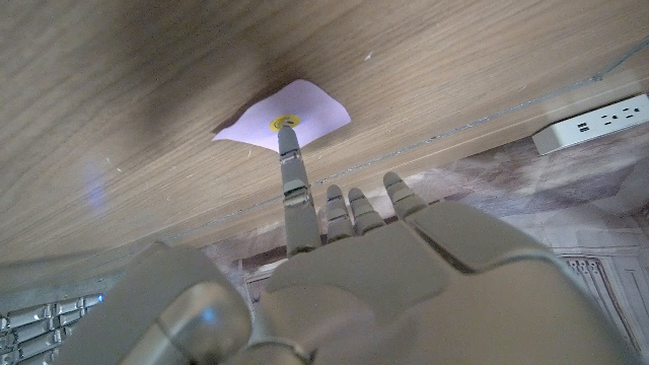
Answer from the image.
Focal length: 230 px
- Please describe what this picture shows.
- A grey robotic hand extends its index finger to a yellow circle on a pale purple piece of material lying against a wood-grain surface, with a white power strip off to the right.
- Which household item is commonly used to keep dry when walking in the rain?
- An umbrella.
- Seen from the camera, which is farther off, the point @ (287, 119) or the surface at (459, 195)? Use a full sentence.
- Between the point @ (287, 119) and the surface at (459, 195), the greater distance from the camera belongs to the surface at (459, 195).
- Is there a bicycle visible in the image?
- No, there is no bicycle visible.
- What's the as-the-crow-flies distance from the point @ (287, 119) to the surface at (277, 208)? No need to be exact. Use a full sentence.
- Going straight from the point @ (287, 119) to the surface at (277, 208) covers 35 cm.
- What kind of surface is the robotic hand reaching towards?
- A wood-grain surface.
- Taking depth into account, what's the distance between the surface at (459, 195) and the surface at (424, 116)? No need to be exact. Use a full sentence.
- The 3D distance between the surface at (459, 195) and the surface at (424, 116) comes to 38 cm.
